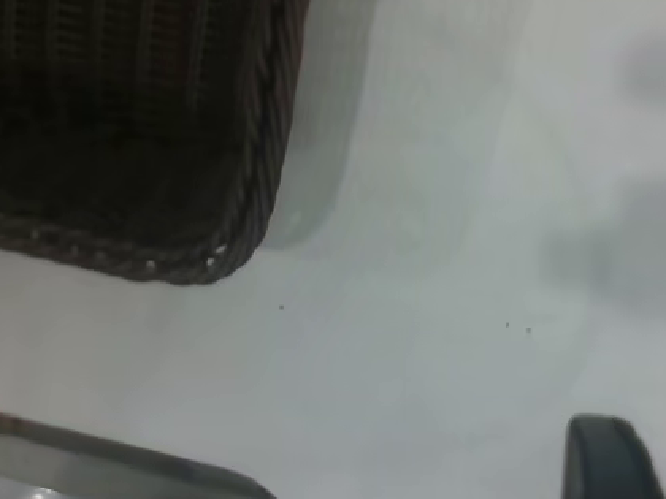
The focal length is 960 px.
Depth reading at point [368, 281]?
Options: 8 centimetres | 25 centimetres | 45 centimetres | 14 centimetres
45 centimetres
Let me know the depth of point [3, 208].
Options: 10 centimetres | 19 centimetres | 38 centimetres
38 centimetres
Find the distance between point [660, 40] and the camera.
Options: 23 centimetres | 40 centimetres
40 centimetres
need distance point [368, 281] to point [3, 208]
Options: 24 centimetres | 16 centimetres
16 centimetres
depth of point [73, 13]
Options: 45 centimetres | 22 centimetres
45 centimetres
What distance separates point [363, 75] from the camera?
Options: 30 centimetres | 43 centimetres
43 centimetres
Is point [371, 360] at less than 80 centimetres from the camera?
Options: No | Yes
Yes
